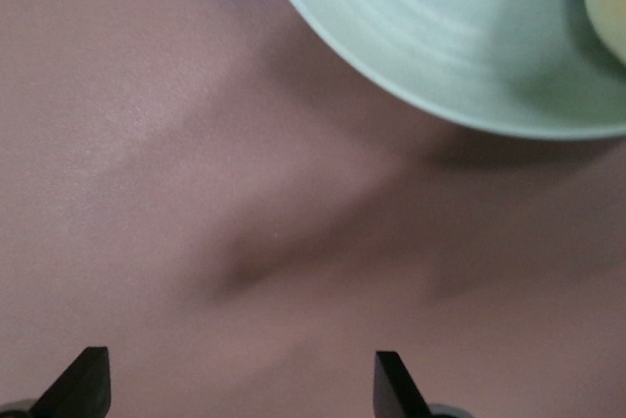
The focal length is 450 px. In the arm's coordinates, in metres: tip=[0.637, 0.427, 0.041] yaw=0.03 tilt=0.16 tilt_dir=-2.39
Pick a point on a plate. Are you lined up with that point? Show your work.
Plate: at (456, 12)
Spot straight below the gripper: (262, 303)
Error right in the picture ≈ 0.076 m
Error up in the picture ≈ 0.122 m
Picture right, in the arm's axes = (cos(yaw), sin(yaw)) = (cos(0.03), sin(0.03)) = (1.000, 0.030)
Picture up, in the arm's axes = (-sin(yaw), cos(yaw)) = (-0.030, 1.000)
Move = error right × picture right + error up × picture up = 0.076 × (1.000, 0.030) + 0.122 × (-0.030, 1.000) = (0.072, 0.124) m
Goal = tip + move = (0.637, 0.427) + (0.072, 0.124) = (0.709, 0.551) m
Distance to move = √(0.072² + 0.124²) = 0.143 m
Lined up (within 0.02 m)? 0.143 ≥ 0.02, so no
